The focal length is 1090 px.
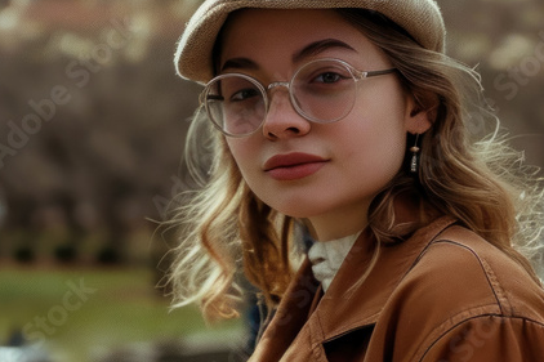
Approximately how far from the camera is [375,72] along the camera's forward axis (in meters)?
1.89

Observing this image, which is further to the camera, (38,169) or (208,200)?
(38,169)

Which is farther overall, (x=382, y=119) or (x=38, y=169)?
(x=38, y=169)

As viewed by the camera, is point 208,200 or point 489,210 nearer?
point 489,210

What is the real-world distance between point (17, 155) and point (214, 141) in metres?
24.3

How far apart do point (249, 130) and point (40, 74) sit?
2338 cm

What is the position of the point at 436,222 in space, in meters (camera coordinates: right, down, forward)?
(0.29, 0.07, 1.88)

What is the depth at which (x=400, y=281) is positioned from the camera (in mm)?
1752

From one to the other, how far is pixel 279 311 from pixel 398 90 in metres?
0.50

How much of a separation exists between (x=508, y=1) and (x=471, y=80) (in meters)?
11.8

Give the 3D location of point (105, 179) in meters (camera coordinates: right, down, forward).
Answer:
(-3.91, -0.04, 25.94)

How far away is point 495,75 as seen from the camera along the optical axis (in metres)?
16.9

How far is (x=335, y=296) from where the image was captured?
1.89m

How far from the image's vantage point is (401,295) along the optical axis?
66.9 inches

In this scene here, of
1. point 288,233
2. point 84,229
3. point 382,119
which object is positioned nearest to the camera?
point 382,119

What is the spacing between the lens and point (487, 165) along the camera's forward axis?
2.12 m

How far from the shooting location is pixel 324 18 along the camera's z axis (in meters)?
1.87

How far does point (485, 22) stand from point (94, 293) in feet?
39.0

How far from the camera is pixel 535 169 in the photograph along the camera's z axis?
2.31 m

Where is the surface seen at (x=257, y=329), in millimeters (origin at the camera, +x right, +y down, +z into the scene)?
(-35, 358, 2656)

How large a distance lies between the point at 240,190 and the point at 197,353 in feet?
32.7

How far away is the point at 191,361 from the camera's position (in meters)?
12.0

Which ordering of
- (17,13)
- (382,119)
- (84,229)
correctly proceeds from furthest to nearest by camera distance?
1. (84,229)
2. (17,13)
3. (382,119)
